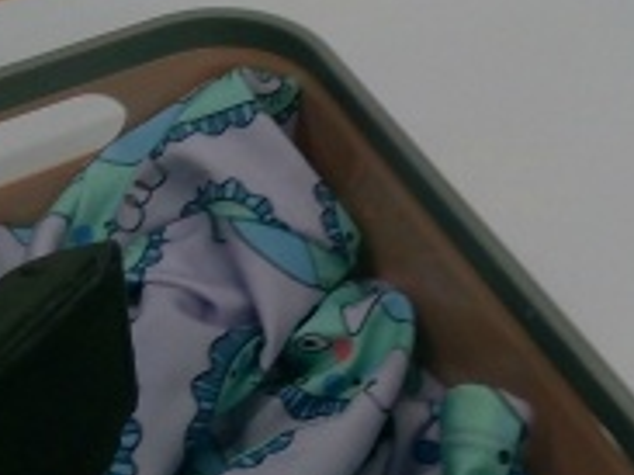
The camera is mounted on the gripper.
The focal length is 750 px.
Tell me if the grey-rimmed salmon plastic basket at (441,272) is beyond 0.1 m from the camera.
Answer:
Yes
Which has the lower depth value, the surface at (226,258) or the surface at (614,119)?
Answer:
The surface at (226,258) sits closer.
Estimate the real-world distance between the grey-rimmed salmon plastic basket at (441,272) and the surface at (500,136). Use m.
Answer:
Roughly 0.137 m.
